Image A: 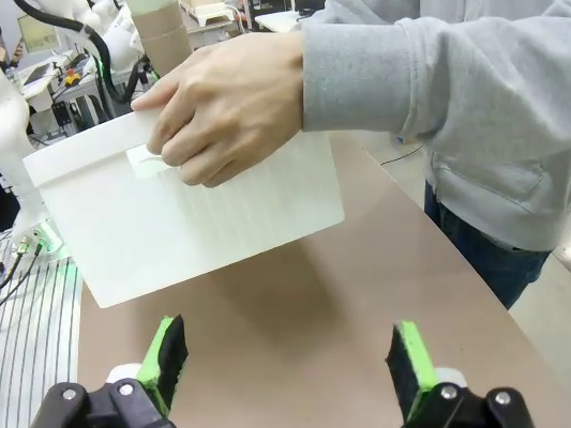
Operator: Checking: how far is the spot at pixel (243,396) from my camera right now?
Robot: 43.3 cm.
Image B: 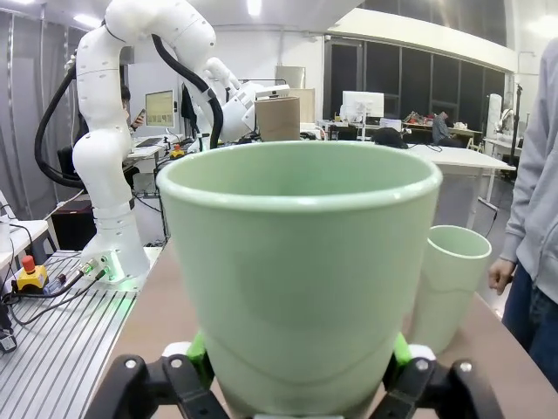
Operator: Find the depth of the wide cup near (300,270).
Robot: 5.8 cm.
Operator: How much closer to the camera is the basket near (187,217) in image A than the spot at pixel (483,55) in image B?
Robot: 457.7 cm.
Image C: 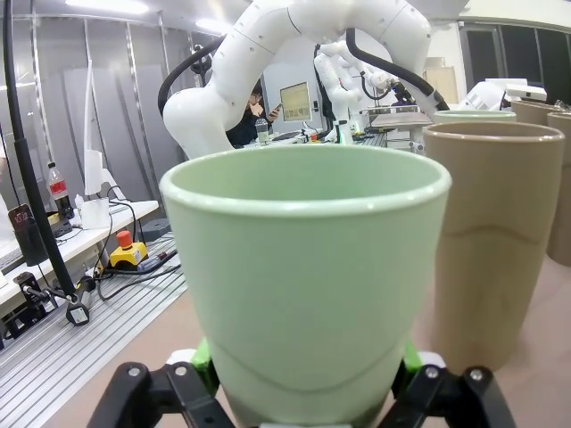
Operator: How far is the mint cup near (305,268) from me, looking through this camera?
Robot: 5.8 cm.
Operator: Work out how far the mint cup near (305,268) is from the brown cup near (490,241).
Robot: 13.3 cm.
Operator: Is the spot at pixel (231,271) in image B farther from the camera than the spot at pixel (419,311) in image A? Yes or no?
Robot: No.
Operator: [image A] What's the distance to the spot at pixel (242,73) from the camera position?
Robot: 25.7 cm.
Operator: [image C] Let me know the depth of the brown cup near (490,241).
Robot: 14.2 cm.
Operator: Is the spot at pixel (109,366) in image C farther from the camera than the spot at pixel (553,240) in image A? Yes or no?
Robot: No.
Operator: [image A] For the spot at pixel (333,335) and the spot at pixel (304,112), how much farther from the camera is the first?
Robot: 22.1 cm.
